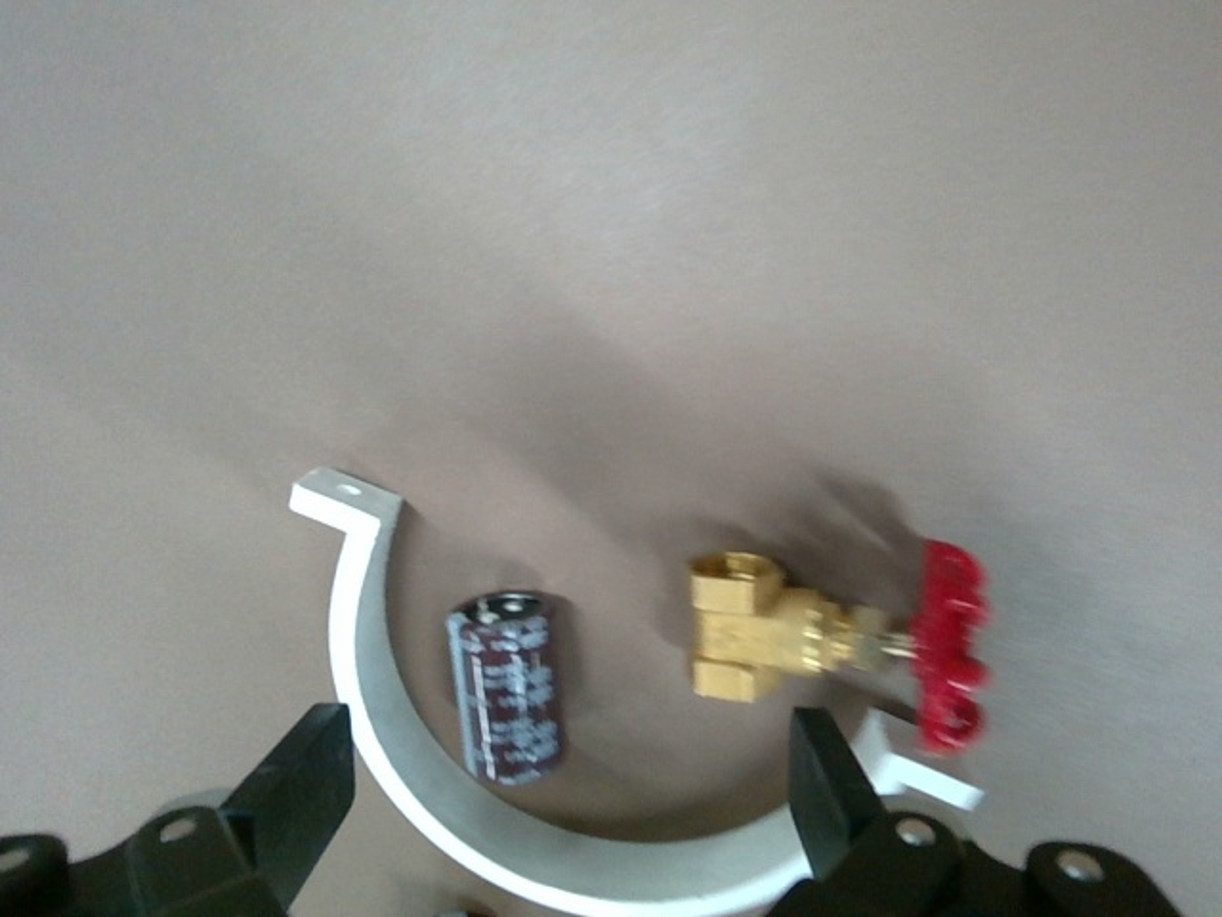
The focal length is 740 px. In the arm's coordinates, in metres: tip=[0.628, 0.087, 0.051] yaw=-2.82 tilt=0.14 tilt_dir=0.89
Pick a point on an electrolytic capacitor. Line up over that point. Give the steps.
Electrolytic capacitor: at (505, 686)
Going straight down, the gripper lands at: (605, 641)
Gap right in the image ~ -0.024 m
Gap up in the image ~ -0.003 m
Image right, in the arm's axes = (cos(yaw), sin(yaw)) = (cos(-2.82), sin(-2.82)) = (-0.949, -0.316)
Image up, in the arm's axes = (-sin(yaw), cos(yaw)) = (0.316, -0.949)
Move = gap right * image right + gap up * image up = -0.024 * (-0.949, -0.316) + (-0.003) * (0.316, -0.949) = (0.022, 0.010) m
Target = tip + move = (0.628, 0.087) + (0.022, 0.010) = (0.650, 0.097) m
Length of the move = sqrt(0.022**2 + 0.010**2) = 0.024 m
Already lined up (within 0.02 m)? 0.024 >= 0.02, so no
